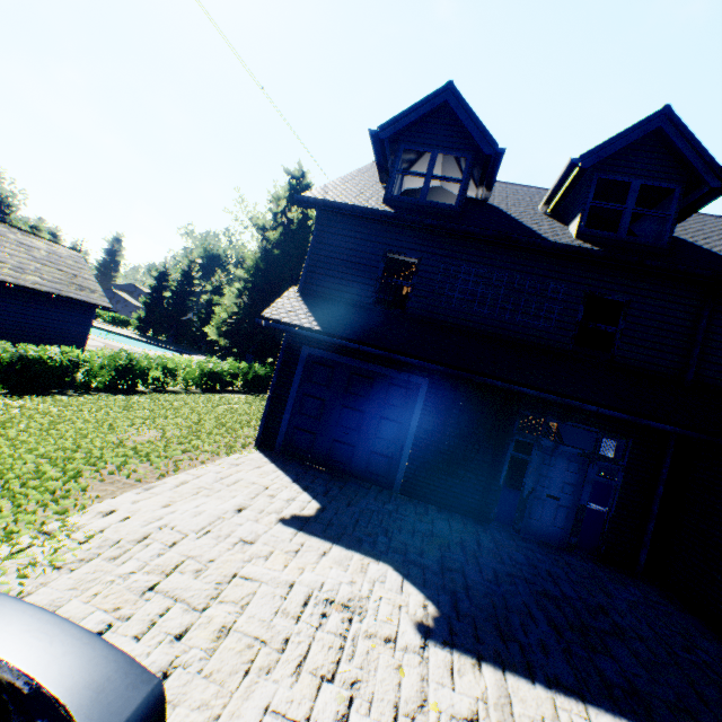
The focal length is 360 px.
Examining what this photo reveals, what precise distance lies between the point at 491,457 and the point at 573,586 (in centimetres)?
291

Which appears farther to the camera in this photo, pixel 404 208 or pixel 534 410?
pixel 404 208

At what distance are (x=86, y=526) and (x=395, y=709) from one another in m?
4.15

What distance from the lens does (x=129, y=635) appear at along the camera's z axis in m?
3.34

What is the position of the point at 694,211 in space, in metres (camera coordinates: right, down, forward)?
(8.35, -3.74, 9.04)

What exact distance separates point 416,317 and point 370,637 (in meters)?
6.95

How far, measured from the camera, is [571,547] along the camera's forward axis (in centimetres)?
834

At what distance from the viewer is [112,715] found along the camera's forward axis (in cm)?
177

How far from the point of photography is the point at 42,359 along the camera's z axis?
1229cm

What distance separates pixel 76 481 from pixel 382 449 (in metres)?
6.25

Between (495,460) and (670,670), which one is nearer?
(670,670)

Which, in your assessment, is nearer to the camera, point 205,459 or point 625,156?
point 205,459

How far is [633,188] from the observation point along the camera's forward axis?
8.84 meters

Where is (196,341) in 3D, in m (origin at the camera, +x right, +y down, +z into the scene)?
(-24.44, -2.94, 53.75)

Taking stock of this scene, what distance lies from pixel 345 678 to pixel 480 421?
21.2ft

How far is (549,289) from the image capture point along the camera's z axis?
8.82 meters

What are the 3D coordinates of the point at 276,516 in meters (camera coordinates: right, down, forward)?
(-1.43, 2.65, 6.16)

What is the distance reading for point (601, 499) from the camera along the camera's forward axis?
16281 millimetres

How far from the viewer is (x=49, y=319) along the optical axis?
15.3m

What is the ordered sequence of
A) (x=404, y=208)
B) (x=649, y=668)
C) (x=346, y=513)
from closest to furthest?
(x=649, y=668) → (x=346, y=513) → (x=404, y=208)

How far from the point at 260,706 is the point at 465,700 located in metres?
1.99

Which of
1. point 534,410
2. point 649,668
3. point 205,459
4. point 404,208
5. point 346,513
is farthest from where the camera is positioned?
point 404,208

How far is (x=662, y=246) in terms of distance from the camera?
865 cm
